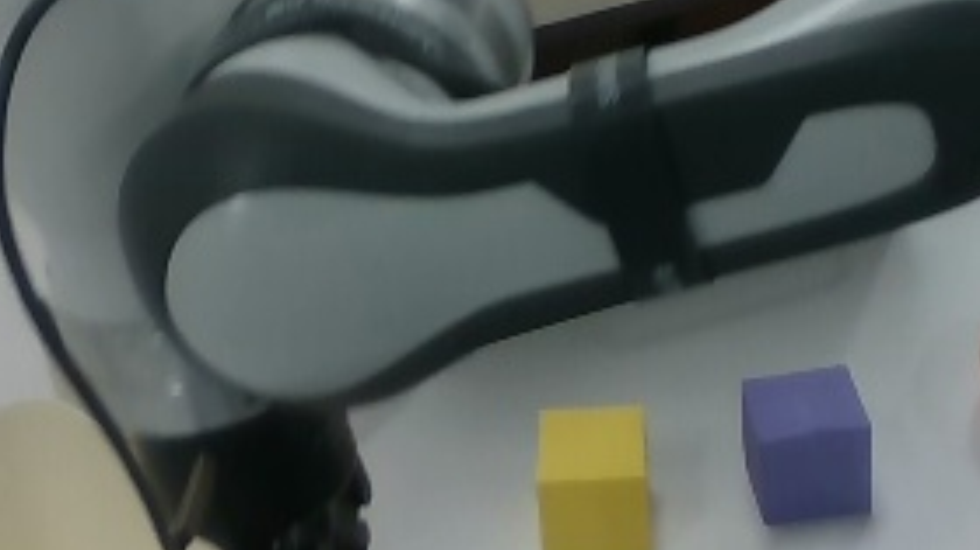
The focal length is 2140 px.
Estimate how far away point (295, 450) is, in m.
0.74
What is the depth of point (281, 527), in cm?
74.8
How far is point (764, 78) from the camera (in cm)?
54.3
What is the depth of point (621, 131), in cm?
55.0
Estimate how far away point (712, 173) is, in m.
0.55
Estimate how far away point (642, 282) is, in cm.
57.3
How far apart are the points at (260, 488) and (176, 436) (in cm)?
3.4
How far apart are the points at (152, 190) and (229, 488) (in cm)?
18.7
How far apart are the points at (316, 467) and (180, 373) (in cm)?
7.1
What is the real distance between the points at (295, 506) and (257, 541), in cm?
1.8
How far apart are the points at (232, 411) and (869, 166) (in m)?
0.26
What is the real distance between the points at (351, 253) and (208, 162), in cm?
4.6
